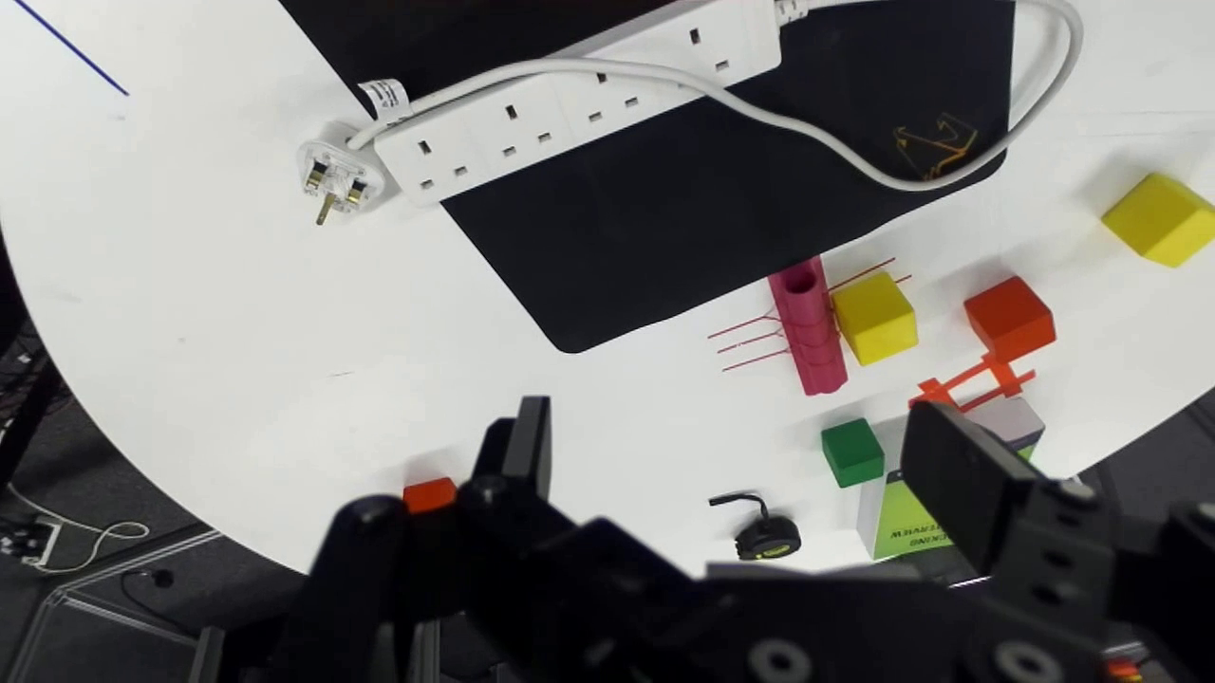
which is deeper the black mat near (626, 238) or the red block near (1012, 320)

red block

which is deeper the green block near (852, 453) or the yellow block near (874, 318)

green block

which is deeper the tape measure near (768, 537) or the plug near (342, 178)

tape measure

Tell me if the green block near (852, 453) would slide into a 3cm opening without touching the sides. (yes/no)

no

